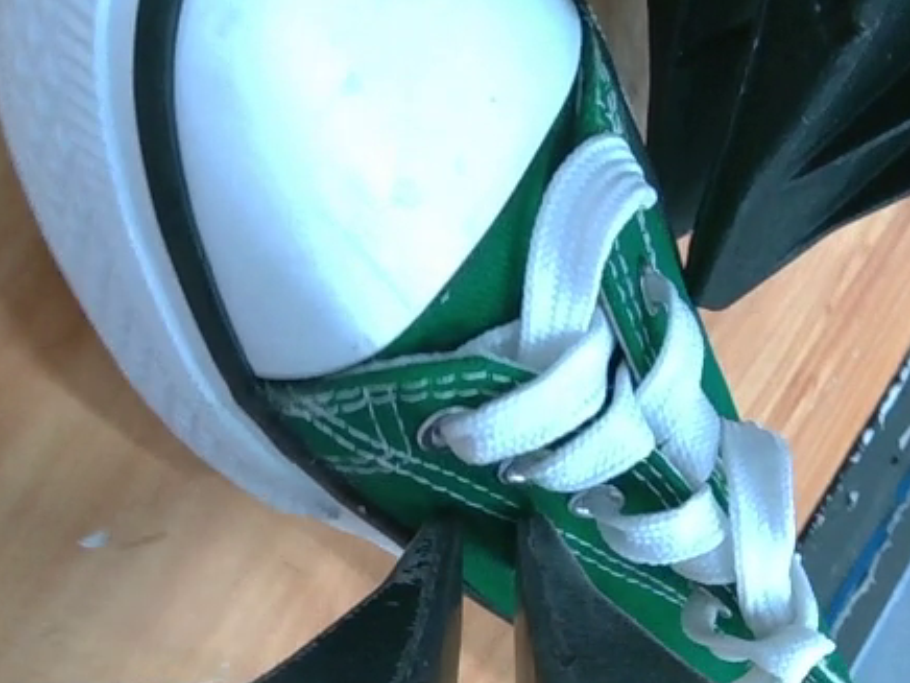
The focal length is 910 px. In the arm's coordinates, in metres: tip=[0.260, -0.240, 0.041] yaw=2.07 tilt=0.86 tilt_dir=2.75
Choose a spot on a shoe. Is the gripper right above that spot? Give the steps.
Shoe: at (328, 157)
Spot straight below the gripper: (366, 459)
Offset right in the image ≈ -0.031 m
Offset up in the image ≈ 0.062 m
Image right, in the arm's axes = (cos(yaw), sin(yaw)) = (cos(2.07), sin(2.07)) = (-0.479, 0.878)
Image up, in the arm's axes = (-sin(yaw), cos(yaw)) = (-0.878, -0.479)
Move = offset right * image right + offset up * image up = -0.031 * (-0.479, 0.878) + 0.062 * (-0.878, -0.479) = (-0.040, -0.057) m
New position = tip + move = (0.260, -0.240) + (-0.040, -0.057) = (0.220, -0.297) m
Length of the move = sqrt((-0.040)^2 + (-0.057)^2) = 0.070 m
Lined up (within 0.02 m)? 0.070 >= 0.02, so no
